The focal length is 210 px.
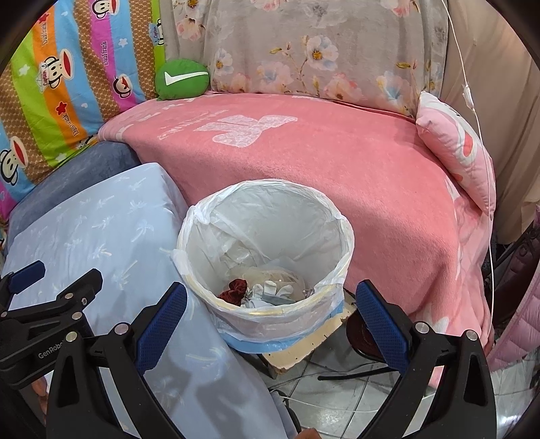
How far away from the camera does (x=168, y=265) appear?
25.4 centimetres

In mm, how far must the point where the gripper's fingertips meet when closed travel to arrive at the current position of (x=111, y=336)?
98

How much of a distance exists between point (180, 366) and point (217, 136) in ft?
1.532

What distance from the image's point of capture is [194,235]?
29.4cm

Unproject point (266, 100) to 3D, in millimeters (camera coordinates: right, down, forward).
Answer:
(-22, -523, 754)

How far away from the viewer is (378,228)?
0.307 m

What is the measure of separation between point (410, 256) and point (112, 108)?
1381mm

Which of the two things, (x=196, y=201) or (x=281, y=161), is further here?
(x=196, y=201)

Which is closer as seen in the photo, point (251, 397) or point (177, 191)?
point (251, 397)

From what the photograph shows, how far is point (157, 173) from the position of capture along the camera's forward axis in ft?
1.460

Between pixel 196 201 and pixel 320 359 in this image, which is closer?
pixel 196 201

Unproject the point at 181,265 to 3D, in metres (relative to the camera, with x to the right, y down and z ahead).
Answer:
(-0.111, 0.047, 0.238)

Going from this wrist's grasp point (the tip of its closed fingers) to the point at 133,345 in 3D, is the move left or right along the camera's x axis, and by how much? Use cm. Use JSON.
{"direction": "left", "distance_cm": 5.5}

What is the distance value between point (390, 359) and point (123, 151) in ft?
3.129

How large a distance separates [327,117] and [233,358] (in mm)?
680

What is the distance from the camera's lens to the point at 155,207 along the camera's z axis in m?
0.346

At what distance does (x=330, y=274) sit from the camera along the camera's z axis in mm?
238

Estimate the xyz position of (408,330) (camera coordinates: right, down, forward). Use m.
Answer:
(0.056, 0.042, 0.065)

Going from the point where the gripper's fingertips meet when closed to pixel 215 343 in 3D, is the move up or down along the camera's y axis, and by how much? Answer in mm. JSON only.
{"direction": "down", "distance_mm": 86}

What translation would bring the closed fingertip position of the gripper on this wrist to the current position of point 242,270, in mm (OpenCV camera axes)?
(-62, 57, 311)

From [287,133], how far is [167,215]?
34.1 cm

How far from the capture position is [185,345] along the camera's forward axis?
0.598ft

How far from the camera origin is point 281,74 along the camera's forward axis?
0.811 meters

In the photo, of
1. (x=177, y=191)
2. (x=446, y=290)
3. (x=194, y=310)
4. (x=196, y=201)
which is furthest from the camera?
(x=196, y=201)

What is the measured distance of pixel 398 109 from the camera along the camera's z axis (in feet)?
2.132

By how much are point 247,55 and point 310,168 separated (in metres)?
0.903

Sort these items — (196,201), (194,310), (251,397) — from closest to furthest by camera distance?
1. (251,397)
2. (194,310)
3. (196,201)
